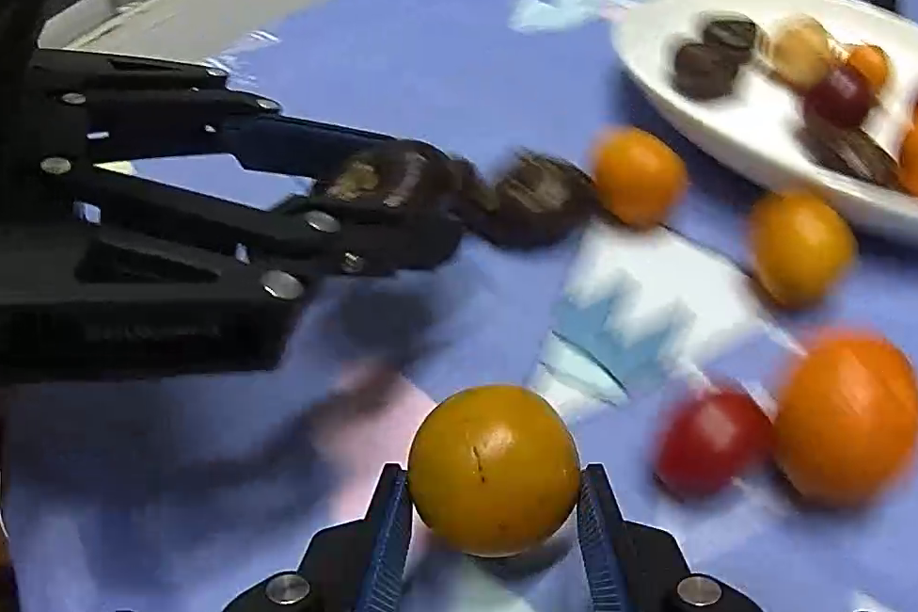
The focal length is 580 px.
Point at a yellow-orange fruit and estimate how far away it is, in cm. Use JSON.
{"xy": [495, 471], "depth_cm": 10.7}
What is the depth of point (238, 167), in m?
0.295
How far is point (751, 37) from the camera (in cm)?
27.1
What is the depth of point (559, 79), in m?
0.310
